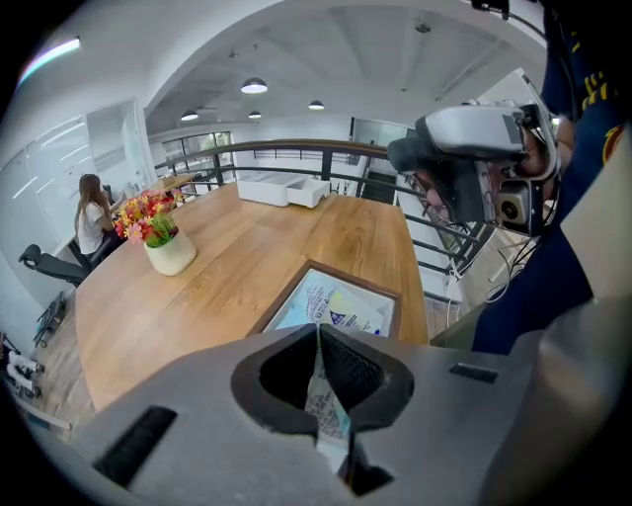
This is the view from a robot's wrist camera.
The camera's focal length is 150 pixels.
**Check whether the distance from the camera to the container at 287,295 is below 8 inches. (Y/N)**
Y

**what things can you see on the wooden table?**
a pot of flowers, white boxes, and a wood-edged tray with packets in it

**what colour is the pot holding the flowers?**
the flower pot is a creamy white.

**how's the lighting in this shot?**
bright indoors, with dark fisheye corners

